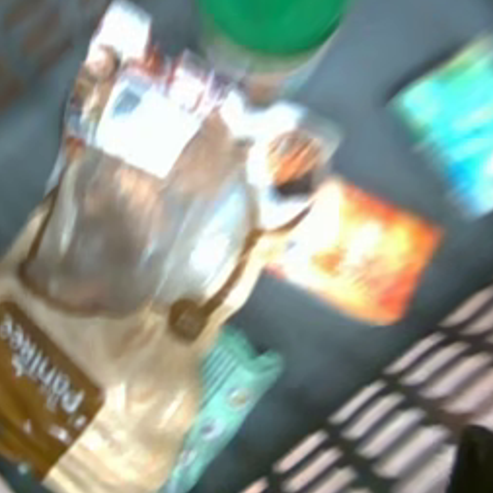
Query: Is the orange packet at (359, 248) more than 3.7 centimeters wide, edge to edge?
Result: Yes
